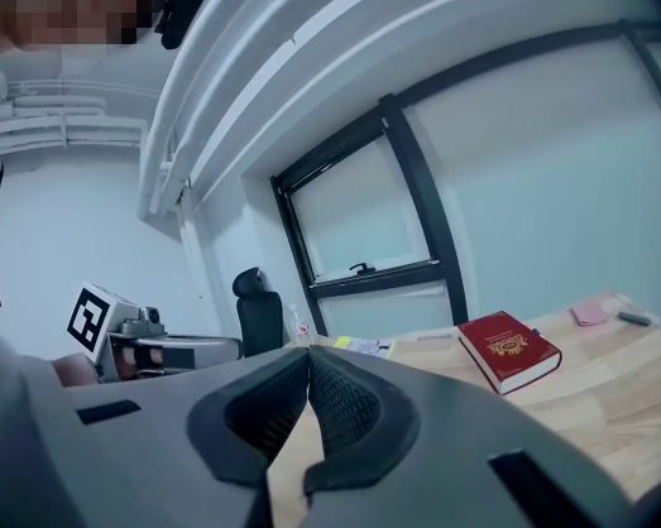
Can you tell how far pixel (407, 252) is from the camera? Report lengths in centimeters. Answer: 102.7
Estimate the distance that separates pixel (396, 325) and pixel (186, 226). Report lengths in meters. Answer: 1.730
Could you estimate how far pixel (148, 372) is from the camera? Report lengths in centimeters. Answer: 11.8
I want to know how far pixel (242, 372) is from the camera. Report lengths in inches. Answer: 2.8
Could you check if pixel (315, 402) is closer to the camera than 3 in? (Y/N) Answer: N
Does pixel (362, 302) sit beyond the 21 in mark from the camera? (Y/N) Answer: Y
